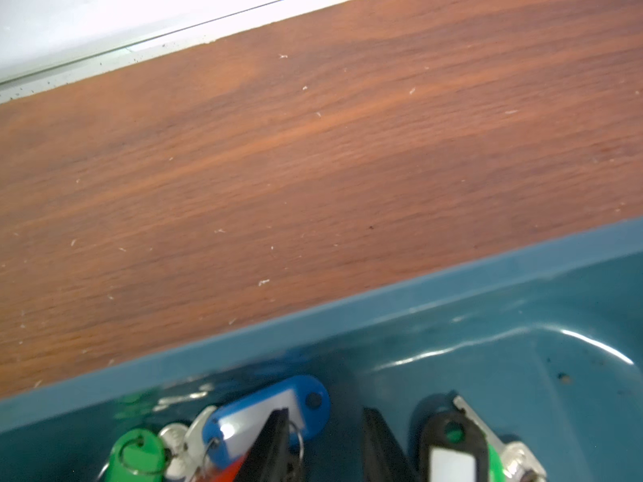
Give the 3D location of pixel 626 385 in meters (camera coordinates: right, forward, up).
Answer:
(0.106, 0.092, -0.047)

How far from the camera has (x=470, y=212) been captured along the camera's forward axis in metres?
0.120

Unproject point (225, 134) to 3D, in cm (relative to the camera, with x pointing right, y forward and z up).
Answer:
(-5.1, 14.6, 5.2)

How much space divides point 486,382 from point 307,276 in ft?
0.251

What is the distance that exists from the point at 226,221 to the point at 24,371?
0.109 meters

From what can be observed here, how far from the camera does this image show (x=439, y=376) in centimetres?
9.6

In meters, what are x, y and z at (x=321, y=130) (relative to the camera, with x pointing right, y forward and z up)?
(0.000, 0.141, 0.052)

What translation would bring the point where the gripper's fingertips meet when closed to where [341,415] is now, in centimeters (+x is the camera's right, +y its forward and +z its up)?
(0.8, 0.3, -0.2)

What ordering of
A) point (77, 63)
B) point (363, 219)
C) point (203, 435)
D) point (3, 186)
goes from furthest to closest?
point (77, 63), point (3, 186), point (363, 219), point (203, 435)

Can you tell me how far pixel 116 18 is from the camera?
175 millimetres

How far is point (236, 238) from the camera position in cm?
12.7

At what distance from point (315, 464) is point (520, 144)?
0.153m

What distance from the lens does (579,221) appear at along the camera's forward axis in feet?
0.377

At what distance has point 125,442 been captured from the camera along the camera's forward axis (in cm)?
9.3

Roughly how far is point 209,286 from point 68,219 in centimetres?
8.7

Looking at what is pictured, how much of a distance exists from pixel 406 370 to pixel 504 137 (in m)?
0.109

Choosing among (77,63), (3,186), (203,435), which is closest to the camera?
(203,435)

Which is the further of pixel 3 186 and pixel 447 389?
pixel 3 186

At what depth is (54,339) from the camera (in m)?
0.119

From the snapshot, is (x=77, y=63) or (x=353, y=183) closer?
(x=353, y=183)

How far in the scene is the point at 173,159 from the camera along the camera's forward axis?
0.144 meters

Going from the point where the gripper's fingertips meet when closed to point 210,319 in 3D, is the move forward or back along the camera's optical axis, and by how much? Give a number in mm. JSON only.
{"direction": "forward", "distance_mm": 24}

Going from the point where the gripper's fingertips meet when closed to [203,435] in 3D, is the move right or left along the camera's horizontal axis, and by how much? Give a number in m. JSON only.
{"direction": "left", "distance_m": 0.042}

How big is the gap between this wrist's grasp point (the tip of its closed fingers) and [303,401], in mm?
7

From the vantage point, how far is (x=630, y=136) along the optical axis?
0.125 metres

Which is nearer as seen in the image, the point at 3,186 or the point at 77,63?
the point at 3,186

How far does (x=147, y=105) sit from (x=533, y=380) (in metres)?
0.219
